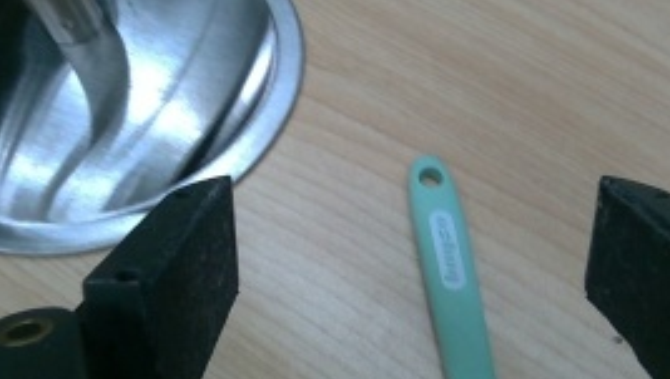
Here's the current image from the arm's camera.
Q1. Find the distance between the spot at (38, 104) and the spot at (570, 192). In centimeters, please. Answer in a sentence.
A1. The direct distance between the spot at (38, 104) and the spot at (570, 192) works out to 18.4 cm.

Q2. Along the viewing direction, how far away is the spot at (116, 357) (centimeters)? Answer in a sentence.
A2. The distance from the camera to the spot at (116, 357) is 7.0 cm.

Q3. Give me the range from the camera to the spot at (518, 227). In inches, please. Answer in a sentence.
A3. In camera coordinates, the spot at (518, 227) has a depth of 6.6 in.

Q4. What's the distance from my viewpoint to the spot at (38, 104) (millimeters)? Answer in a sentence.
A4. From where the picture was taken, the spot at (38, 104) is about 196 mm away.

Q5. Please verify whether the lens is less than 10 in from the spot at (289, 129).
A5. Yes.

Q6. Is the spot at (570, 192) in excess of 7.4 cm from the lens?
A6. Yes.

